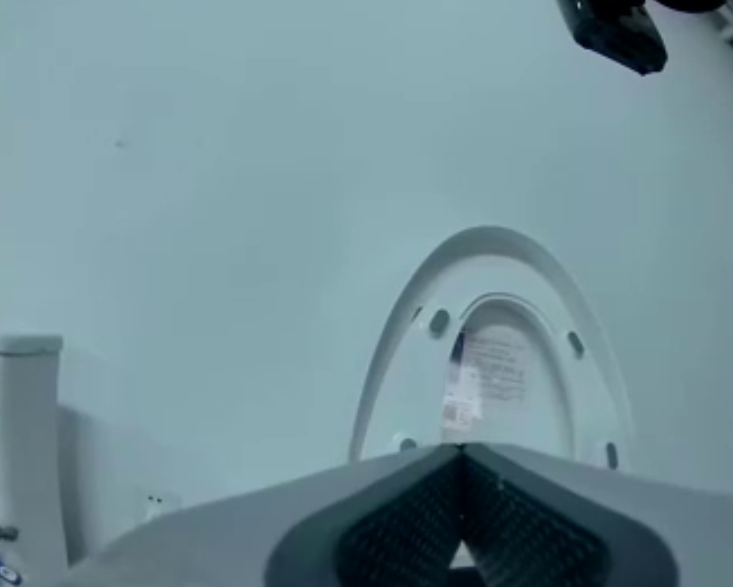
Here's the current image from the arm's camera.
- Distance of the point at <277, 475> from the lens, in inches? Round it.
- Its depth is about 20 in.
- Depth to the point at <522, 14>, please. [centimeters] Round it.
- Maybe 66 cm.
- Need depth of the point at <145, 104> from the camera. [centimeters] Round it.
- I'd estimate 55 cm.
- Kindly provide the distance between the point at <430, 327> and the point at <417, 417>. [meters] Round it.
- It comes to 0.12 m.
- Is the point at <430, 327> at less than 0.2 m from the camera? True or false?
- false
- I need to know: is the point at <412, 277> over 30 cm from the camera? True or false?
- true
